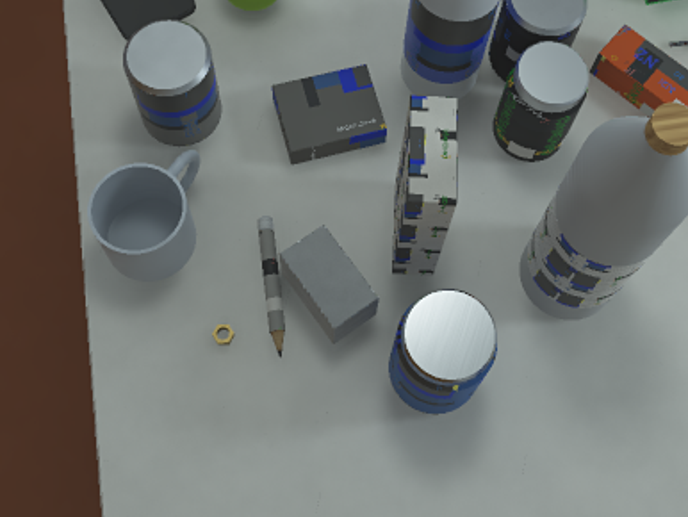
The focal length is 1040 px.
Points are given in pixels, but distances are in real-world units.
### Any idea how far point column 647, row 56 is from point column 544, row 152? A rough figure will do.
14 centimeters

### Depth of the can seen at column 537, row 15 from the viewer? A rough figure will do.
89 centimeters

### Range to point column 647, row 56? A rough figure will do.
96 centimeters

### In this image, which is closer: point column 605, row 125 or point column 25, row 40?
point column 605, row 125

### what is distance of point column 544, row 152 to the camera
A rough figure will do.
94 centimeters

